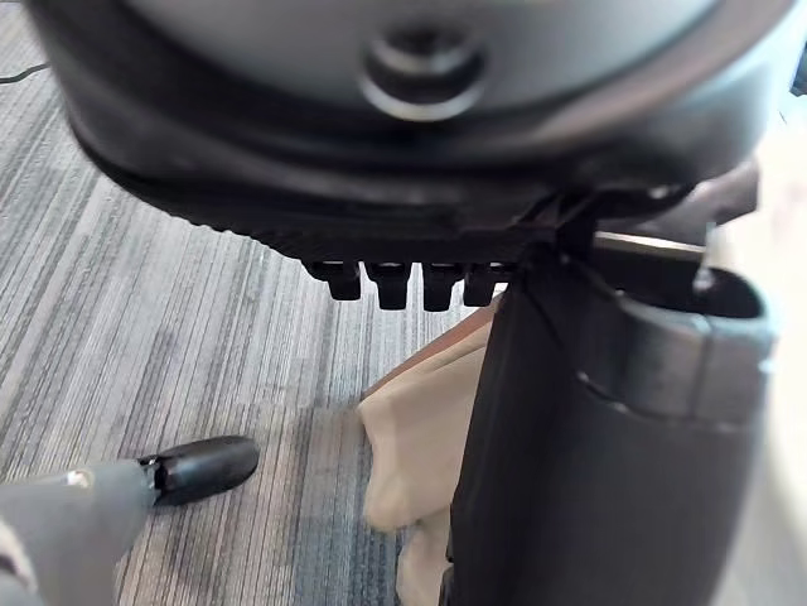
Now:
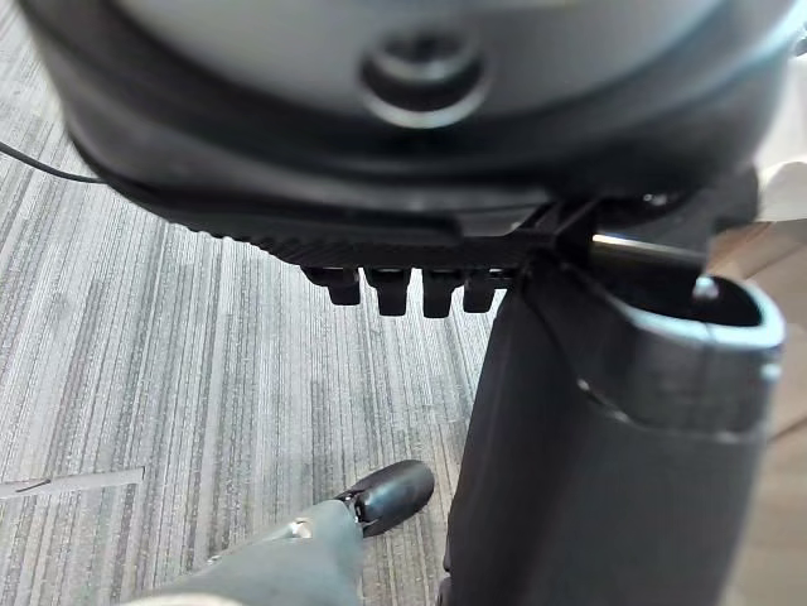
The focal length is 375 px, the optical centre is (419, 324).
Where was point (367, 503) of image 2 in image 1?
[171, 471]
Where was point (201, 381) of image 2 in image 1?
[28, 299]
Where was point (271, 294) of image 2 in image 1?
[144, 228]
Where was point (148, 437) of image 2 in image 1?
out of view
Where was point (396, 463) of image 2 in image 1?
[222, 437]
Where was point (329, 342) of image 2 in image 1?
[193, 297]
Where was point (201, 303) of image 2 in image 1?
[57, 215]
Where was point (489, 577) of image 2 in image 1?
on the gripper
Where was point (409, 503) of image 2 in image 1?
[222, 479]
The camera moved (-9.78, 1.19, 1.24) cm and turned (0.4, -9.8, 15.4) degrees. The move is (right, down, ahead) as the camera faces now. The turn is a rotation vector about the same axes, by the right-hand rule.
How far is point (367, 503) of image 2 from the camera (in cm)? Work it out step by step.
Match in image 1: (171, 471)
Lens distortion: small
Corrected for the turn = (171, 471) rotated by (-0.4, 9.8, -15.4) degrees = (296, 510)
Parallax in x = 296 - 367 = -71 px
Pixels from centre = 296 - 419 = -123 px
Depth = (focal length * move right - pixels from centre * move ahead) / parallax = (375 * (-9.78) - (-123) * 1.24) / (-71) = (-3667.5 - (-152.52)) / (-71) = -3514.98 / (-71) = 49.5 cm
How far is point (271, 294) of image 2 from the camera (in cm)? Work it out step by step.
Match in image 1: (144, 228)
Lens distortion: small
Corrected for the turn = (144, 228) rotated by (-0.4, 9.8, -15.4) degrees = (219, 301)
Parallax in x = 219 - 271 = -52 px
Pixels from centre = 219 - 419 = -200 px
Depth = (focal length * move right - pixels from centre * move ahead) / parallax = (375 * (-9.78) - (-200) * 1.24) / (-52) = (-3667.5 - (-248)) / (-52) = -3419.5 / (-52) = 65.8 cm
